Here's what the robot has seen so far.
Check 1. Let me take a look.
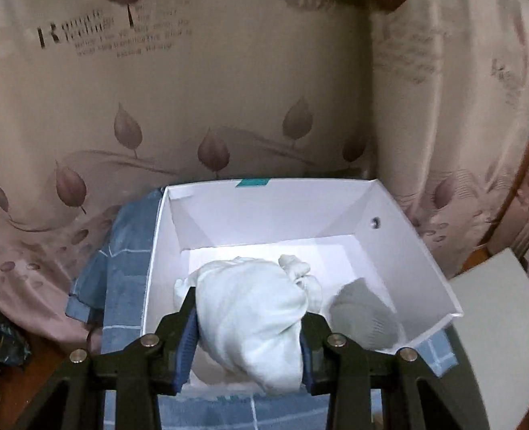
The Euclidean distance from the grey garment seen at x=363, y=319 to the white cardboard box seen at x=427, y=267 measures 9.6 centimetres.
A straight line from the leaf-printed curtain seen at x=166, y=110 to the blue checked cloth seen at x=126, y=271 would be 25.7 centimetres long.
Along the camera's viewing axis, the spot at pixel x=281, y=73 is 32.7 centimetres out.
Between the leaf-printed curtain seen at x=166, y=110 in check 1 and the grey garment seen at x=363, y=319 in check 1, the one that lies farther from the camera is the leaf-printed curtain.
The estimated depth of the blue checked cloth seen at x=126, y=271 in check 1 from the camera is 30.7 centimetres.
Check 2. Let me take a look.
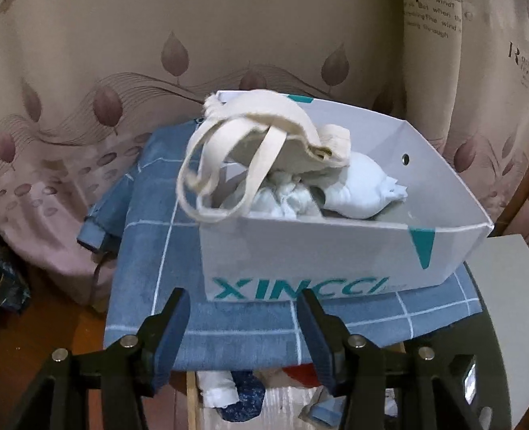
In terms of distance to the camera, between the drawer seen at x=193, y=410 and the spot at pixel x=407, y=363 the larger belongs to the drawer seen at x=193, y=410.
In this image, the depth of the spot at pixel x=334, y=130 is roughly 24.6 centimetres.
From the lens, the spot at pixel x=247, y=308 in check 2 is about 20.9 centimetres away.
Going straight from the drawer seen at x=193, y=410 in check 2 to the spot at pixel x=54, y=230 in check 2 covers 49.1 centimetres.
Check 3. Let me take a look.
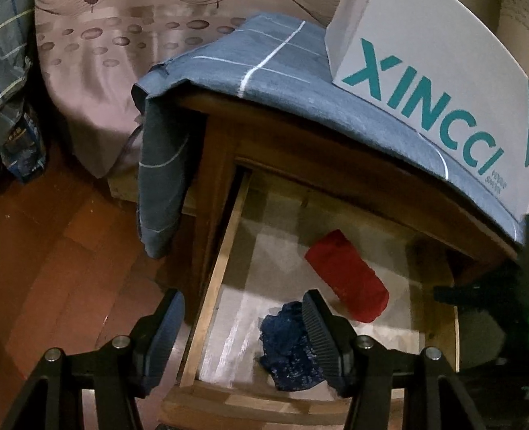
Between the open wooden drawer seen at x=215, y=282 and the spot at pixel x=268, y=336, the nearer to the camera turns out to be the open wooden drawer seen at x=215, y=282.
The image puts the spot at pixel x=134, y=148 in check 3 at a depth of 43.6 centimetres.
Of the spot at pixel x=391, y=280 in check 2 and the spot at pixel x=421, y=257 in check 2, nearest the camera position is the spot at pixel x=421, y=257 in check 2.
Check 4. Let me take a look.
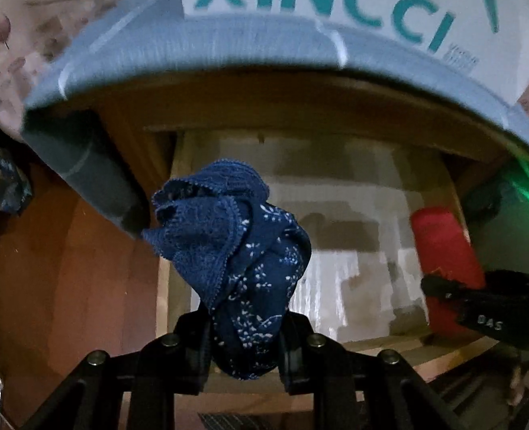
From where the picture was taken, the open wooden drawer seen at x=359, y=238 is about 29.8 centimetres away.
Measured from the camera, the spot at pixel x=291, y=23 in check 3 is 29.8 centimetres away.
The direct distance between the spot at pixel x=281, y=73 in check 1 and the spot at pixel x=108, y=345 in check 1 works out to 44.0 centimetres.
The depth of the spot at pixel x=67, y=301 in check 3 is 39.3 centimetres.
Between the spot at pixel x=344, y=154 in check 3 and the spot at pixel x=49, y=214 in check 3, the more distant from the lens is the spot at pixel x=49, y=214 in check 3.
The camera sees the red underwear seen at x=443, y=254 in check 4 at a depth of 17.9 centimetres.
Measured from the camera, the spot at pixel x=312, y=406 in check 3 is 16.7 centimetres away.
